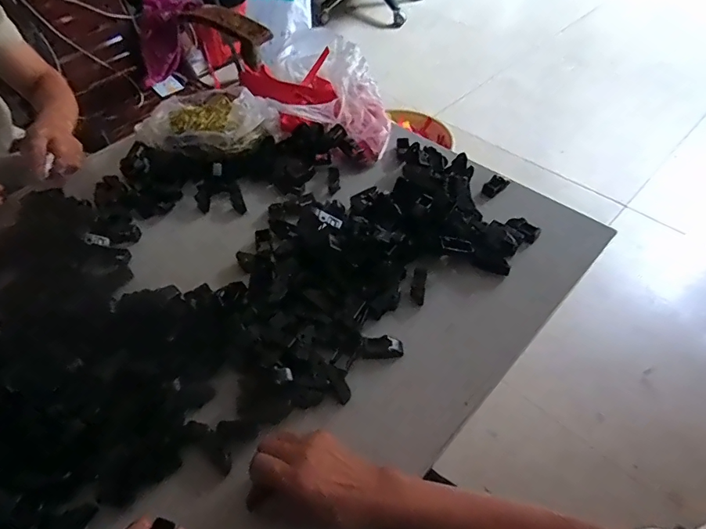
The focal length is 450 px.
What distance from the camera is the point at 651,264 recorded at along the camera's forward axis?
1.35 meters

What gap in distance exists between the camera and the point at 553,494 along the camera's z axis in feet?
2.99

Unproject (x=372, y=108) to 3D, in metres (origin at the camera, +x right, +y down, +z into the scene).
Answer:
(0.036, -0.283, 0.819)

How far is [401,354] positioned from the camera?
0.54 meters

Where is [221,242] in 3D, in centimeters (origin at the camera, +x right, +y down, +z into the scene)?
(-19.7, -3.2, 67.9)

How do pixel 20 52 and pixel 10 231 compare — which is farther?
pixel 20 52

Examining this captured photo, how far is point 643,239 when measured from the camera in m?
1.36

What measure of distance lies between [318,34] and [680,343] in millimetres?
1261

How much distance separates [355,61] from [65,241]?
0.56 metres

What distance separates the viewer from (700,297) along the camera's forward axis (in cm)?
130.0

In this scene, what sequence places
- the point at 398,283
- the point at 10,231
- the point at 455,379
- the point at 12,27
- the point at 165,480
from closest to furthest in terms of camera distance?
the point at 165,480 < the point at 455,379 < the point at 398,283 < the point at 10,231 < the point at 12,27

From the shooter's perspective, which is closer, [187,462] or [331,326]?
[187,462]

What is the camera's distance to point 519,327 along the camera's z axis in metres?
0.58

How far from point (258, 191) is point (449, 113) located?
50.16 inches

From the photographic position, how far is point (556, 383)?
1072 mm

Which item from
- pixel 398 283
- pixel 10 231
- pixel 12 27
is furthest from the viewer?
pixel 12 27

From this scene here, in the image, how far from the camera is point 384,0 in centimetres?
222.5

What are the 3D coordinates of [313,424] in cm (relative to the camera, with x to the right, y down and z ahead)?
(-4.3, 17.4, 49.1)

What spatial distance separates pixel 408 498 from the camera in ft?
1.39

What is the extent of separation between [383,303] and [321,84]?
1.692 feet

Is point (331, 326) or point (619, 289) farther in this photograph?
point (619, 289)

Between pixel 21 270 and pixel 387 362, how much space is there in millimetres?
517

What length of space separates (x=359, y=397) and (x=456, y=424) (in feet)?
0.37
